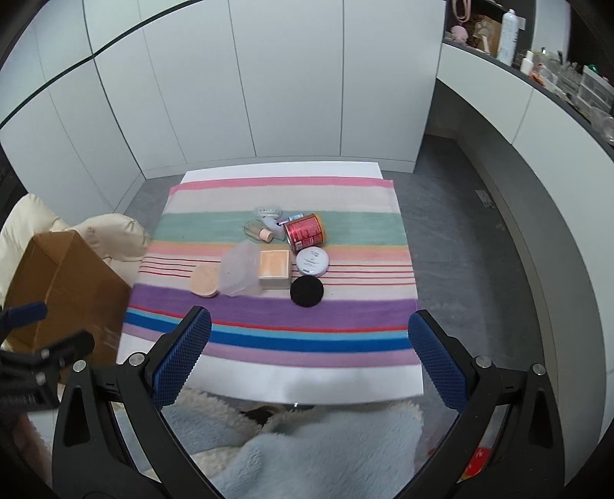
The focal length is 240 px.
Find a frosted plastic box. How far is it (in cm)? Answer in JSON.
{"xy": [240, 274], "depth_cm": 36.2}
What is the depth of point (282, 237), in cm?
44.7
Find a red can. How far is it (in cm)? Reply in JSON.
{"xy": [305, 232], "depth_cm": 40.1}
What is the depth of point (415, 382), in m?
0.285
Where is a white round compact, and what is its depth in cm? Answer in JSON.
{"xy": [312, 261], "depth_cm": 40.4}
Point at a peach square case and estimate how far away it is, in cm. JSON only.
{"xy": [274, 265], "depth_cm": 36.9}
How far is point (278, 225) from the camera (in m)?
0.433
